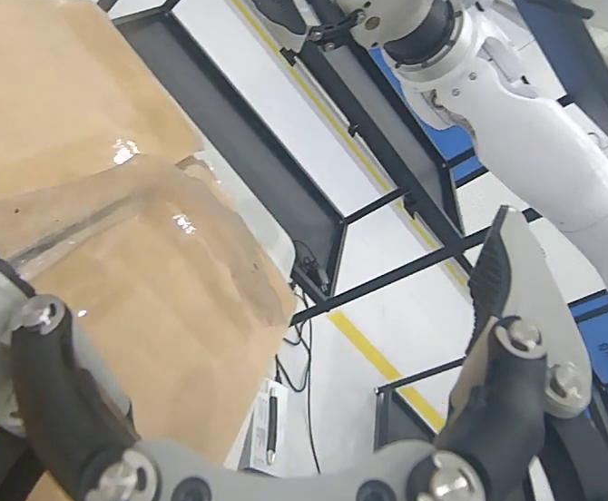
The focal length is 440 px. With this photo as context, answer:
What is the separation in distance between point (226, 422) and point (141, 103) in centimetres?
18.2

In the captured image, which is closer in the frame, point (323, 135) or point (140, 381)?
point (140, 381)

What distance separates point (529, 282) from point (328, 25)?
0.820 feet

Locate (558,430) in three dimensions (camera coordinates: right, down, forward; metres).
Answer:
(0.046, 0.032, 0.083)

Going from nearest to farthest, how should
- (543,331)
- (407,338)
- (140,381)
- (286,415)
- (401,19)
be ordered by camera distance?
(543,331)
(140,381)
(401,19)
(286,415)
(407,338)

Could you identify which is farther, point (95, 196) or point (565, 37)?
point (565, 37)

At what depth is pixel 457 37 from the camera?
0.330m

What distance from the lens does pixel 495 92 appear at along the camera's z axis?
366 mm

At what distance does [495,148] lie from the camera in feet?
1.284

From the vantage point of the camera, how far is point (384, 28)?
0.307 metres

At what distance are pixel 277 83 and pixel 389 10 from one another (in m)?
2.380

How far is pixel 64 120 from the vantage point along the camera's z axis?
19.3cm

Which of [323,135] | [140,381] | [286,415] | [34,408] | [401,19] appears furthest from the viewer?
[323,135]

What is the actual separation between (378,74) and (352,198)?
1.598m

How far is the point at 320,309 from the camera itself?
104.4 centimetres

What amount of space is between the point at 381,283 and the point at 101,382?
903mm

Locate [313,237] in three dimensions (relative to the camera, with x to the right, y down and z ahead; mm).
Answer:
(24, -35, 1134)

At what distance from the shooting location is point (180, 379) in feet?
0.630

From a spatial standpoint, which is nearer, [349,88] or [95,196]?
[95,196]

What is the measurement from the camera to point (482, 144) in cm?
39.8

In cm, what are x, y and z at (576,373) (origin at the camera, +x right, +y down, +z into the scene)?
(5.4, 2.4, 9.0)

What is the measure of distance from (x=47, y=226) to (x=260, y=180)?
910 mm

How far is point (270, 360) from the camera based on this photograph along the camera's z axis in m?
0.251
